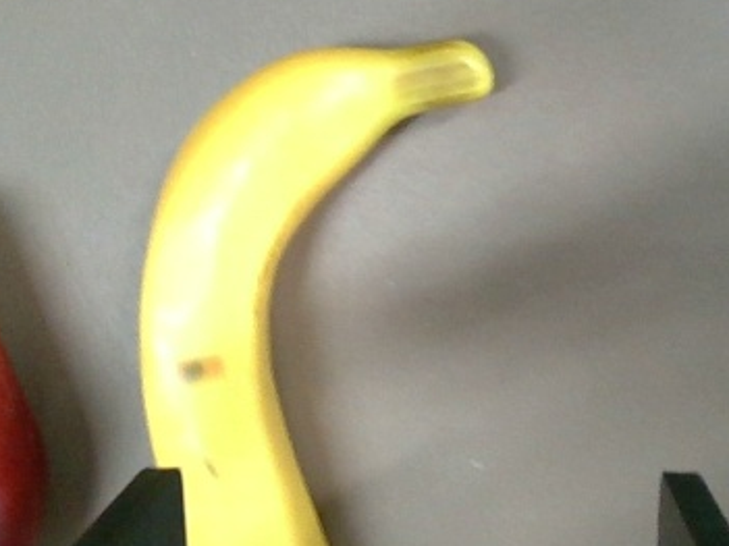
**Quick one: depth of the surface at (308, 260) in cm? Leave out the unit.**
24.8

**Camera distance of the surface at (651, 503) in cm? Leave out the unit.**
24.3

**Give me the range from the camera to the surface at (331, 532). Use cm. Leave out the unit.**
26.1

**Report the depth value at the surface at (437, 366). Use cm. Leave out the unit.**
24.6

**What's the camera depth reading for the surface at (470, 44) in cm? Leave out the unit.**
21.1

